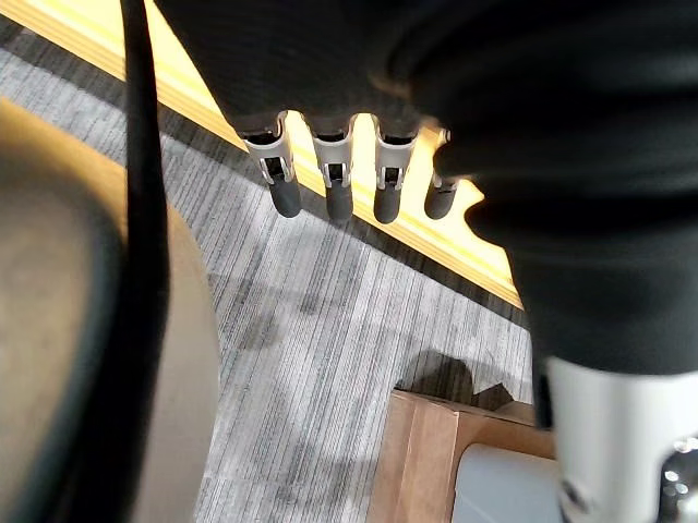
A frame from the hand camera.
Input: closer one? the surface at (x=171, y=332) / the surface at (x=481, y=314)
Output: Between the surface at (x=481, y=314) and the surface at (x=171, y=332), the nearer to the camera turns out to be the surface at (x=171, y=332).
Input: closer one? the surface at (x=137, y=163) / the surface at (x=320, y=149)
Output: Between the surface at (x=320, y=149) and the surface at (x=137, y=163), the nearer to the camera turns out to be the surface at (x=137, y=163).
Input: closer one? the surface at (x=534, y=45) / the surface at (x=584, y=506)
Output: Between the surface at (x=584, y=506) and the surface at (x=534, y=45), the nearer to the camera turns out to be the surface at (x=534, y=45).
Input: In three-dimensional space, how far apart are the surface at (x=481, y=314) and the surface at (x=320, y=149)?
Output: distance from the surface at (x=481, y=314) to the surface at (x=320, y=149) is roughly 0.715 m
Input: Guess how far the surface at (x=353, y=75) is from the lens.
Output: From the lens, the surface at (x=353, y=75) is about 0.063 m away.
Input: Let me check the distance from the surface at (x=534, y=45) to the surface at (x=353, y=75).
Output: A string stretched from the surface at (x=534, y=45) to the surface at (x=353, y=75) would measure 0.033 m.
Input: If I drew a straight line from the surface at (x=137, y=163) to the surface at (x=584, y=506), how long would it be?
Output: Straight-line distance, the surface at (x=137, y=163) to the surface at (x=584, y=506): 0.115 m.
